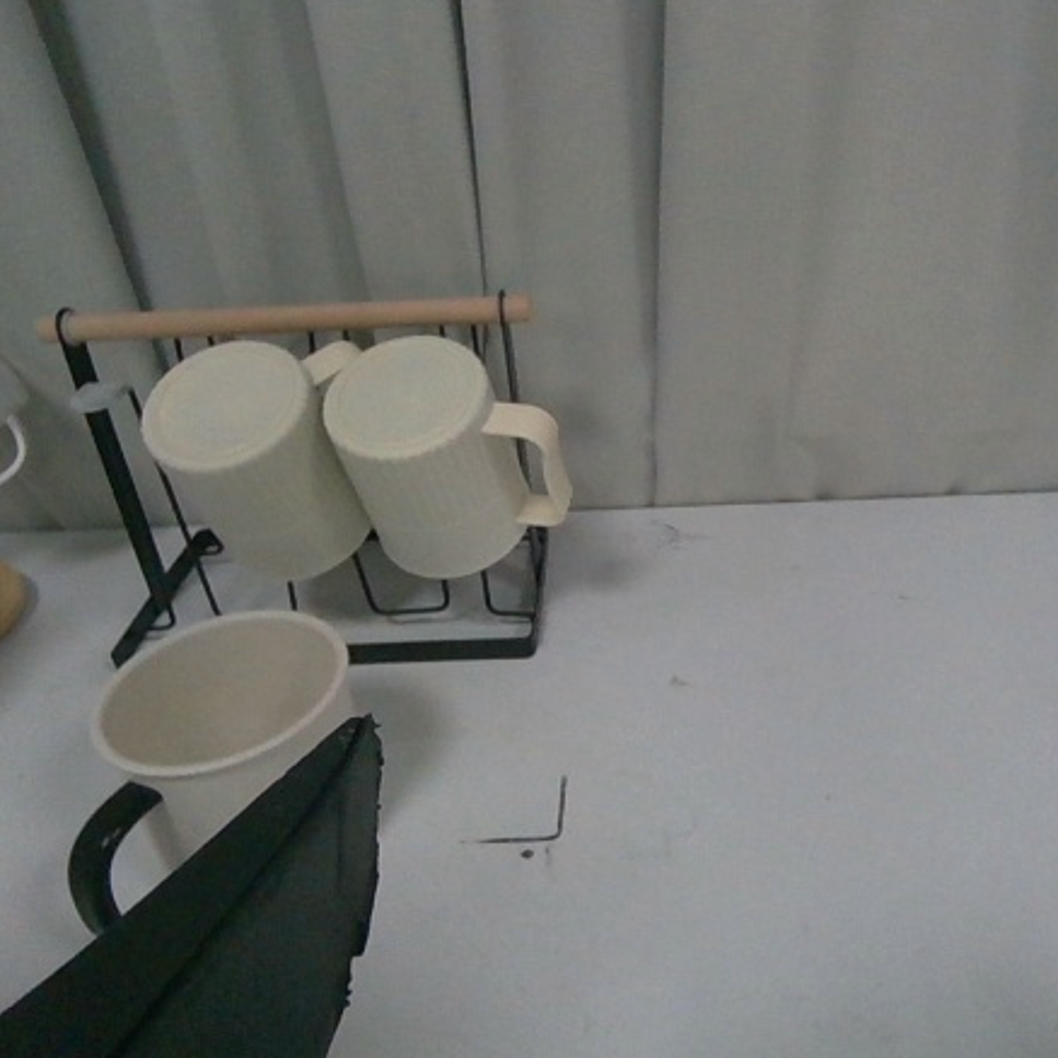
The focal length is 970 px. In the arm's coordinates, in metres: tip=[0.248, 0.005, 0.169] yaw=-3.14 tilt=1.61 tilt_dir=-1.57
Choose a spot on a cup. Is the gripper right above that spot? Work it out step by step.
Cup: at (421, 433)
Where the gripper would land: below the image
Error right in the image: about -0.115 m
Error up in the image: about 0.306 m
Image right, in the arm's axes = (cos(yaw), sin(yaw)) = (cos(-3.14), sin(-3.14)) = (-1.000, -0.002)
Image up, in the arm's axes = (-sin(yaw), cos(yaw)) = (0.002, -1.000)
Move = error right * image right + error up * image up = -0.115 * (-1.000, -0.002) + 0.306 * (0.002, -1.000) = (0.116, -0.306) m
Target = tip + move = (0.248, 0.005) + (0.116, -0.306) = (0.364, -0.301) m
Length of the move = sqrt(0.116^2 + (-0.306)^2) = 0.327 m
Lined up (within 0.02 m)? 0.327 >= 0.02, so no
